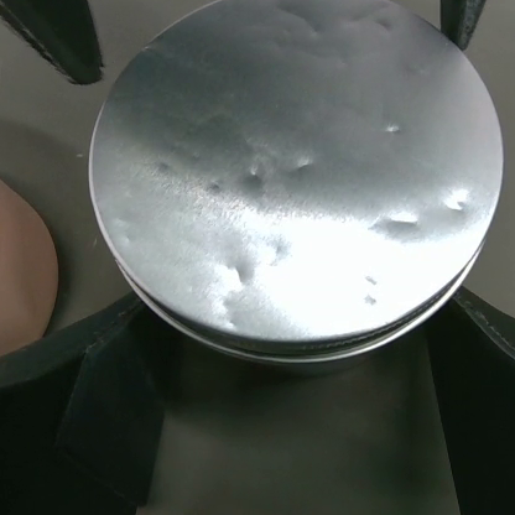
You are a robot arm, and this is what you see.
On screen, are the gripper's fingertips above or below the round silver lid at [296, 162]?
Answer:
below
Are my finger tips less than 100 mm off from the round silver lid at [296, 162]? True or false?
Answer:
true
